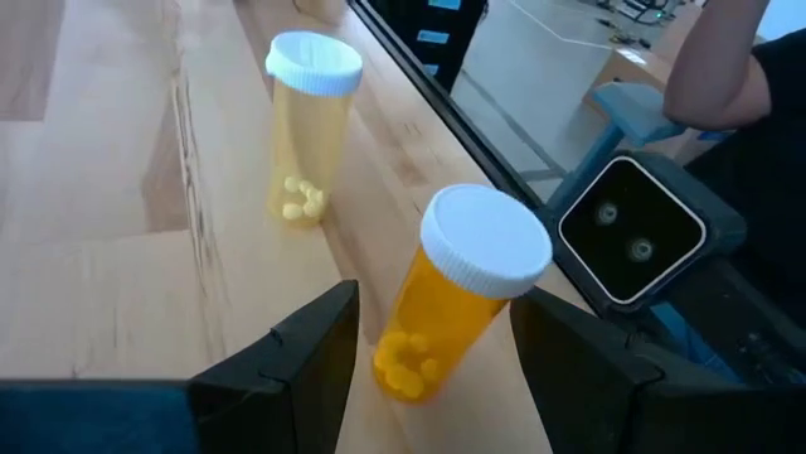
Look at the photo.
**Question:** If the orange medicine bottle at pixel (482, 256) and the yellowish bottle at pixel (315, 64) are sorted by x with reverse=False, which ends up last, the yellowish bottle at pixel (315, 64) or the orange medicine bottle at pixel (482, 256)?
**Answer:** the orange medicine bottle

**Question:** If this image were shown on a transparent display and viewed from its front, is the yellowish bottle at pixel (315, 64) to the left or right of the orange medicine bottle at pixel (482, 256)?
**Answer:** left

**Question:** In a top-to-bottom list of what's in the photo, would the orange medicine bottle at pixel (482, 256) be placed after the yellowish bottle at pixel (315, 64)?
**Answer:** yes

